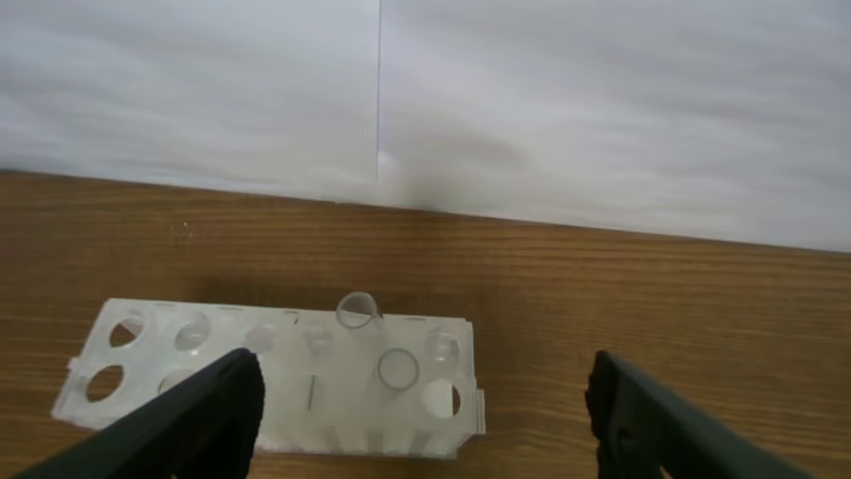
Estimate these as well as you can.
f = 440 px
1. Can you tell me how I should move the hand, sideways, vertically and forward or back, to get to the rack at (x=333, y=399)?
1.7 in to the left; 3.1 in down; 2.5 in forward
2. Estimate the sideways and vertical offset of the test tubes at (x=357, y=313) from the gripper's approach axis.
1.4 in to the left; 2.3 in down
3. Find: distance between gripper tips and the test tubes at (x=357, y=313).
4.8 in
